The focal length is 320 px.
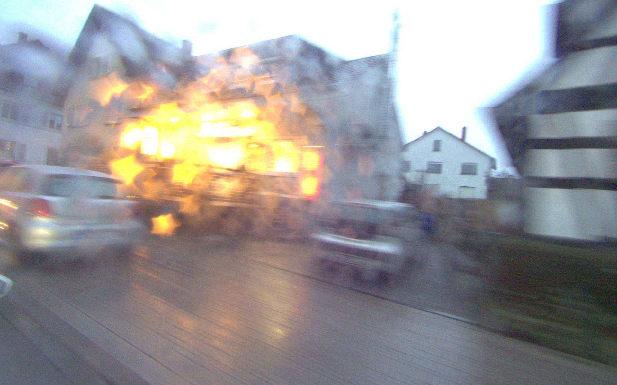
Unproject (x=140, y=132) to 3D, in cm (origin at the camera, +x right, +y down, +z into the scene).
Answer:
(-858, -333, 1608)

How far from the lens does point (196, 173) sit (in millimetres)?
7968

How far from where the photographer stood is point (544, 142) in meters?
5.67

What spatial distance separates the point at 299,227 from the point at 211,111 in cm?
501

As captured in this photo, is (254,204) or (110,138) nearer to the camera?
(254,204)

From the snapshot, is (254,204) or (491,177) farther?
(491,177)

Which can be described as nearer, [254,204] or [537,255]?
[537,255]

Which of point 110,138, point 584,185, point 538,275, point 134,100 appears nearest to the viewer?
point 538,275

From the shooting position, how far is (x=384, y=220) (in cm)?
569

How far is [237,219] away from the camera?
9603 mm

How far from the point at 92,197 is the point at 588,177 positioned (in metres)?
7.97

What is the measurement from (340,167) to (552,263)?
7.52 m

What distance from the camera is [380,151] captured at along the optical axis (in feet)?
43.1

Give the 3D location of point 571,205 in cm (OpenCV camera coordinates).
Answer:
(449, 7, 544)

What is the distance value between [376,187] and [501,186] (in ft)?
98.1

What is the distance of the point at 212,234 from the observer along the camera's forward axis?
8.83 metres

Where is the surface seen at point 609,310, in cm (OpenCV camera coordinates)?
(329, 115, 348)

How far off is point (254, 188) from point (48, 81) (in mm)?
35996

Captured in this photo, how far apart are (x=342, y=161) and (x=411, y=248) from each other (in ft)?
18.1

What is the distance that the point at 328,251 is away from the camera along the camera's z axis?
5987mm

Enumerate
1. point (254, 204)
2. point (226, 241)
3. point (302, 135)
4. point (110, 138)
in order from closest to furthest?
point (226, 241) < point (254, 204) < point (302, 135) < point (110, 138)

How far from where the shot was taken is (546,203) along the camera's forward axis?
5.65 m

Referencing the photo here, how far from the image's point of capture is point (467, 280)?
549 centimetres
